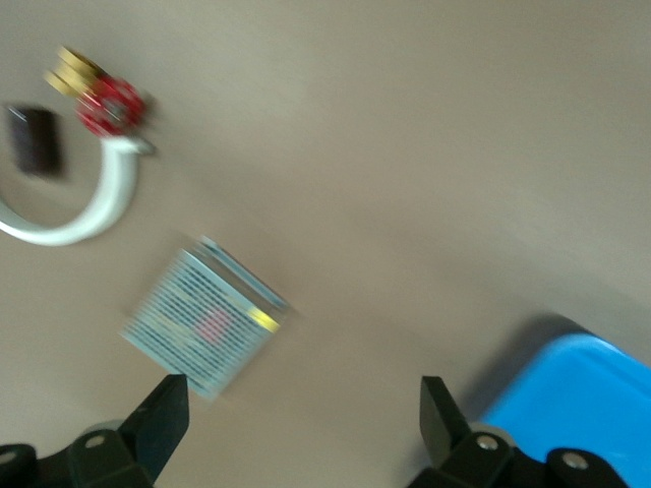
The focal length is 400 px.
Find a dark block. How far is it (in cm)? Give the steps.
Pixel: (33, 140)
Edge pixels: (29, 105), (41, 176)
Apparent size = sqrt((41 - 29)**2 + (176 - 105)**2) = 72 px
True size ~ 6.2 cm
Distance = focal length * true size / apparent size = 400 * 6.2 / 72 = 34.4 cm
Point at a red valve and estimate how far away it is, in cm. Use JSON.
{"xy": [110, 101], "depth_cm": 31.7}
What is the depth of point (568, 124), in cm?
32.7
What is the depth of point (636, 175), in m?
0.33
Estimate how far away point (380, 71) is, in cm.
33.0
